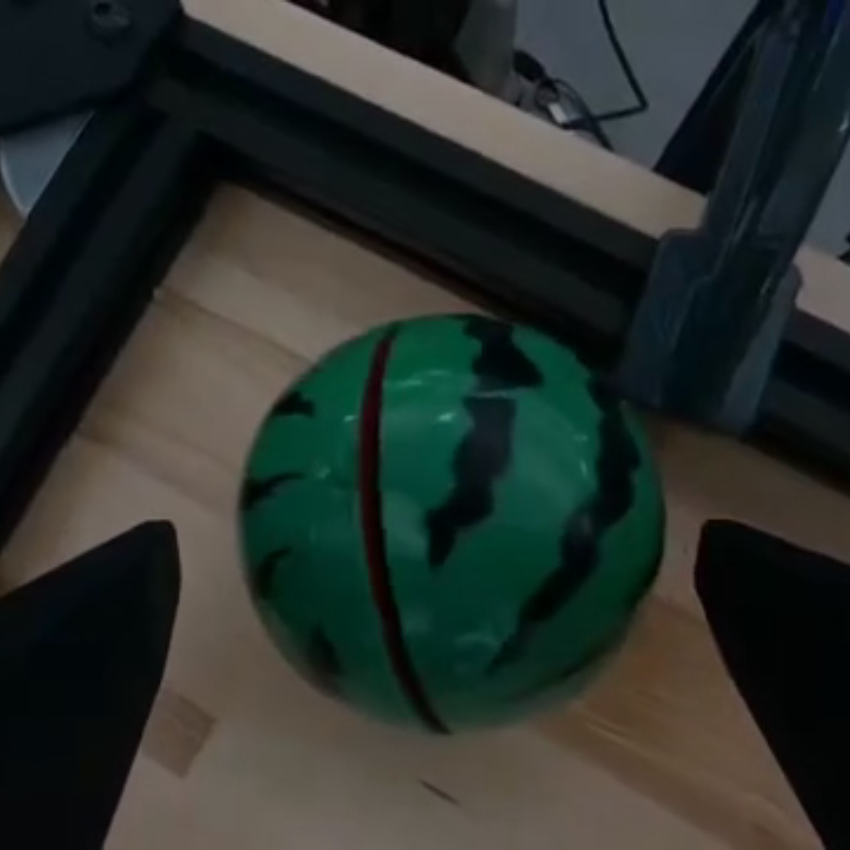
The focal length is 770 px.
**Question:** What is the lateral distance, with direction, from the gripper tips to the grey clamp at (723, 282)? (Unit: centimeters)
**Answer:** Relative to the jaws, the side-to-side position of the grey clamp at (723, 282) is 4.6 cm right.

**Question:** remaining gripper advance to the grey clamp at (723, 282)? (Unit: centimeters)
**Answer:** Along the tool axis, the grey clamp at (723, 282) sits beyond the tool tip by 2.7 cm.

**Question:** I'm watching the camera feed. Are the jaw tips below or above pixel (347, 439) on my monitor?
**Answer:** The jaw tips appear below pixel (347, 439) in the photo.

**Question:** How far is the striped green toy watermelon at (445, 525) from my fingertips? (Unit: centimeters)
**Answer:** The Euclidean distance from the gripper fingertips to the striped green toy watermelon at (445, 525) is 1.2 cm.

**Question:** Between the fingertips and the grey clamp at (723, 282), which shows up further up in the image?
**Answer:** The grey clamp at (723, 282) is further up in the image.

